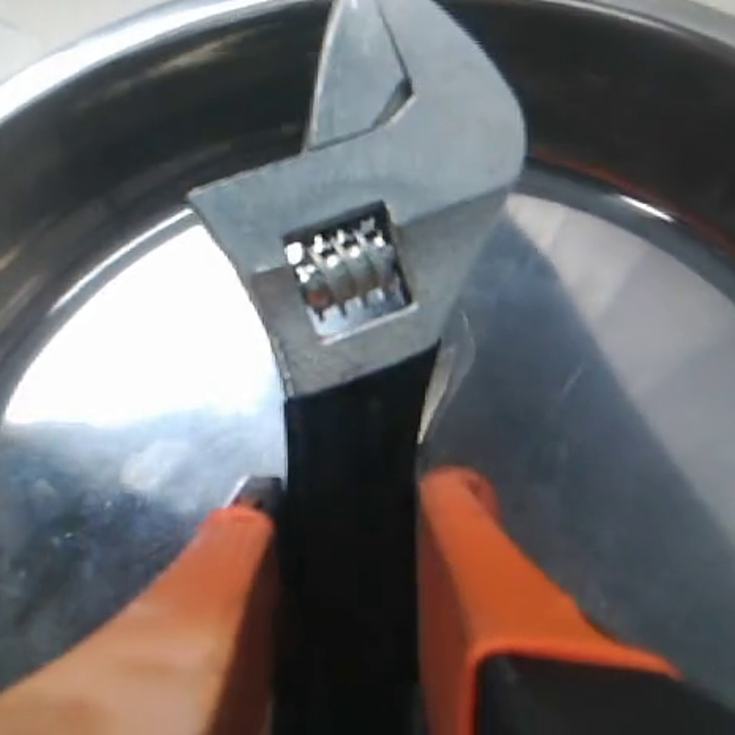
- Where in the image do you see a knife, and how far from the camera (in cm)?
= not found
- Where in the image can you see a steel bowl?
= (674, 372)
